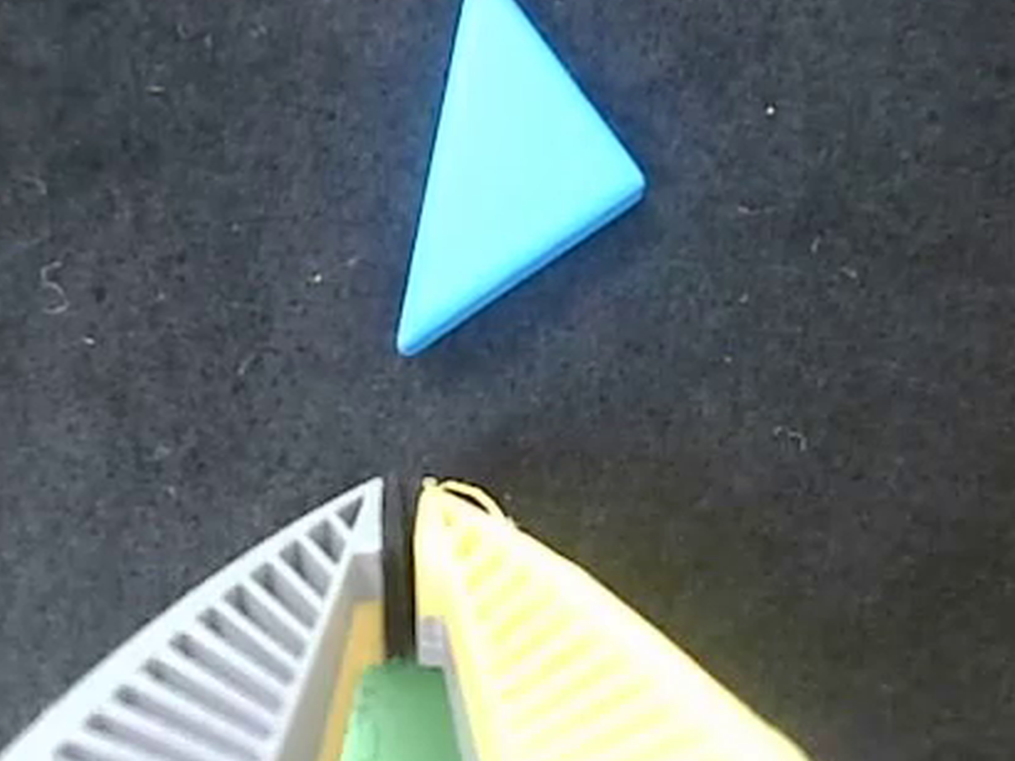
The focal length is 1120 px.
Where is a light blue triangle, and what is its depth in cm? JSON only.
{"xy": [517, 159], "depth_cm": 12.6}
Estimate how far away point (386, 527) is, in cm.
13.3
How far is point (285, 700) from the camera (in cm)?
9.5
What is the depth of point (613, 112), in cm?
13.4
